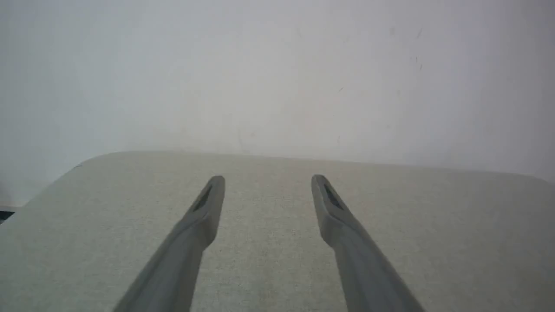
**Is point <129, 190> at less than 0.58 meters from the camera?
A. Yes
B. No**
A

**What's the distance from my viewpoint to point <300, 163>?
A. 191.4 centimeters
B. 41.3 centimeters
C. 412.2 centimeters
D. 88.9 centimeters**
B

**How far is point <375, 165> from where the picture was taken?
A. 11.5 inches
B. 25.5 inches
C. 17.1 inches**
C

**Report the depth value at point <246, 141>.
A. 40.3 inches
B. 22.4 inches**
B

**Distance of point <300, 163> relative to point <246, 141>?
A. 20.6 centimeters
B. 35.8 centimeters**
A

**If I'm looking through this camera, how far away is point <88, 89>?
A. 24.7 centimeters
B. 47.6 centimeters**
B

